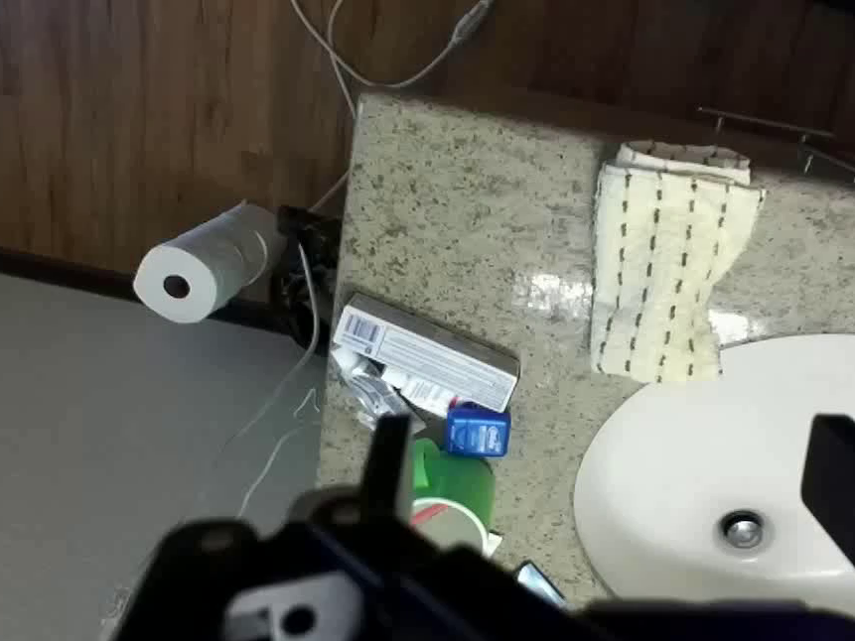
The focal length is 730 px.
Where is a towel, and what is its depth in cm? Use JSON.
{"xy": [677, 199], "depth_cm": 47.4}
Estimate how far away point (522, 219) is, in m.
0.54
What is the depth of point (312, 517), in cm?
11.4
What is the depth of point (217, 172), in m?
1.42
